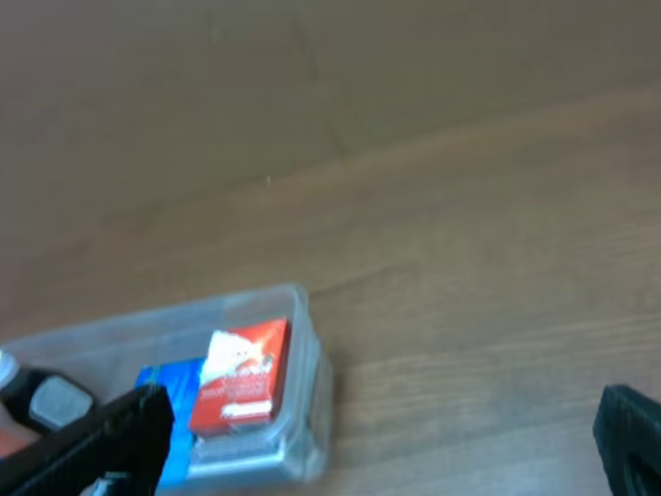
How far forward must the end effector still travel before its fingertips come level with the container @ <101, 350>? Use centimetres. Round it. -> I'd say 27 centimetres.
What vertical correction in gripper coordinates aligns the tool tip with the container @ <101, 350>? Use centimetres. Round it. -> The gripper should go 20 centimetres down.
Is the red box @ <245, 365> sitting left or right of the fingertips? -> Should be left.
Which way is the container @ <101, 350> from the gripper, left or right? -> Left, that's it.
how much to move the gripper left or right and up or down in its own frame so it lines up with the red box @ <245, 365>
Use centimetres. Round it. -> Move the gripper 10 centimetres left and 16 centimetres down.
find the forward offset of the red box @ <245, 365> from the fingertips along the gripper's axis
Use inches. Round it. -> 8 inches or so.
